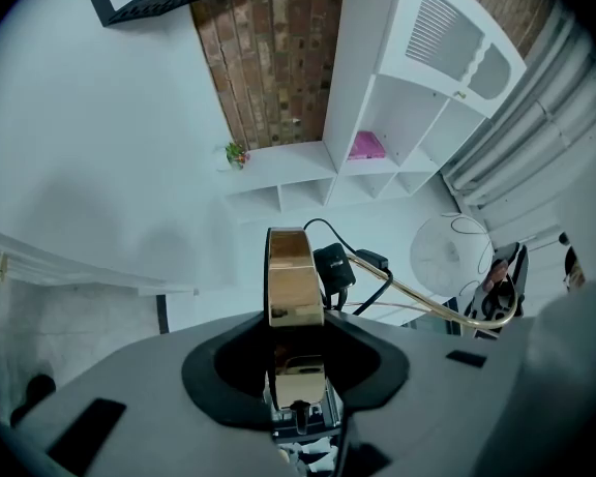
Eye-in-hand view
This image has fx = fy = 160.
Query: Distance of point (260, 101) from the lens? I need it in centimeters. Roughly is fine.
Result: Roughly 51cm
Query: Distance of point (213, 303) from the lens? I need it in centimeters. Roughly is fine.
Result: Roughly 84cm
Query: Distance of point (183, 149) from the lens? I need it in centimeters. Roughly is fine.
Result: Roughly 34cm
